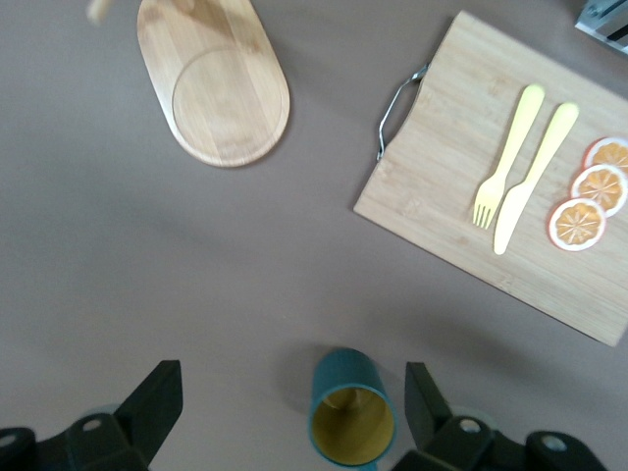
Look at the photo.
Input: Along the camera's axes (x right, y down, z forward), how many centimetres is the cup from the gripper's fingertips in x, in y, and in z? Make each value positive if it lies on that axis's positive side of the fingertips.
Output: (3.6, 12.9, 27.5)
